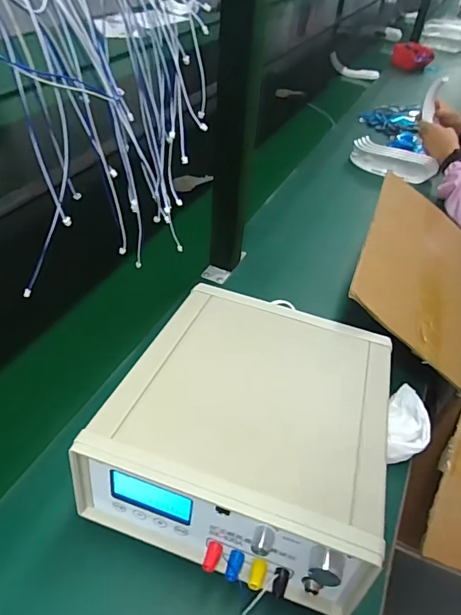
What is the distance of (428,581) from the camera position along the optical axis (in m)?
0.98

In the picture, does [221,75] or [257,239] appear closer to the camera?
[221,75]

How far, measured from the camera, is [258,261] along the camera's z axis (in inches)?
31.21

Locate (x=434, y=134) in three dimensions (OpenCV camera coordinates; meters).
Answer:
(0.479, -0.406, 1.013)

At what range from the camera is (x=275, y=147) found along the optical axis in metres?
1.16

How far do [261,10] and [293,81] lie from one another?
1.07 m

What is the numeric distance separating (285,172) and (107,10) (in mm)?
750

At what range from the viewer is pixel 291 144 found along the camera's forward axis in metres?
1.17

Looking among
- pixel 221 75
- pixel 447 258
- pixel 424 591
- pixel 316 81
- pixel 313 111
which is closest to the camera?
pixel 221 75

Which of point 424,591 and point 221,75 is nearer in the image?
point 221,75

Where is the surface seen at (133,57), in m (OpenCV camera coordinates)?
(-0.076, -0.198, 0.349)

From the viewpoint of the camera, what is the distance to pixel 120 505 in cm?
39.3

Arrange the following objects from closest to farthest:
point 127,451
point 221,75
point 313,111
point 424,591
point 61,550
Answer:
point 127,451 < point 61,550 < point 221,75 < point 424,591 < point 313,111

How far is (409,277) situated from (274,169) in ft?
1.72

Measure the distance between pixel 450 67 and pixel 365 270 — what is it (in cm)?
194.0

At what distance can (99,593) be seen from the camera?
41.4cm

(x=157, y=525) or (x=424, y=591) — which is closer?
(x=157, y=525)

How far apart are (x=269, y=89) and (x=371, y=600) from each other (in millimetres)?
1402

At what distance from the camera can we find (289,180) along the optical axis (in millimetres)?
992

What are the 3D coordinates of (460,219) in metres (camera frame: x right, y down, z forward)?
(0.491, -0.188, 0.921)

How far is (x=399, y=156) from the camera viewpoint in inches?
39.79

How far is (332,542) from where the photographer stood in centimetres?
31.9

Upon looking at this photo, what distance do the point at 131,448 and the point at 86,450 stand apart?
0.04 m
